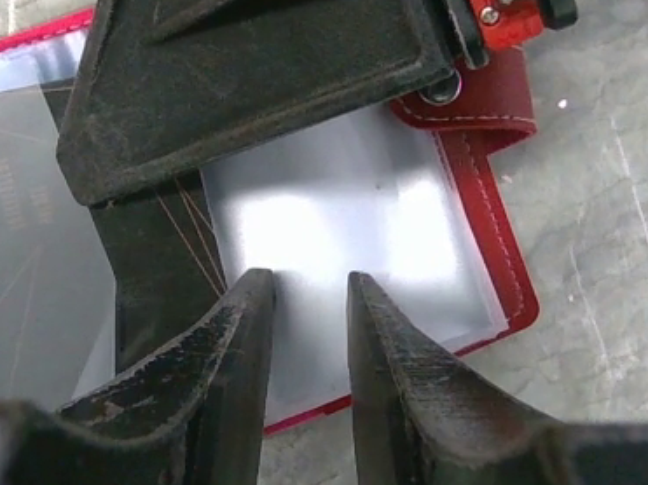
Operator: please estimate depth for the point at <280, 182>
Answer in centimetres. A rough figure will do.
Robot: 16 centimetres
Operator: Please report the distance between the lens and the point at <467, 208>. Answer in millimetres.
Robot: 165 millimetres
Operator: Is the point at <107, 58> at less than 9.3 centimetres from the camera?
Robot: no
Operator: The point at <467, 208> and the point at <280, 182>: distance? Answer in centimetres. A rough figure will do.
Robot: 5 centimetres
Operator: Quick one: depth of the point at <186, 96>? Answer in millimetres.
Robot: 121 millimetres
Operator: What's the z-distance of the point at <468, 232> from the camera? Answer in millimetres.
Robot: 166 millimetres
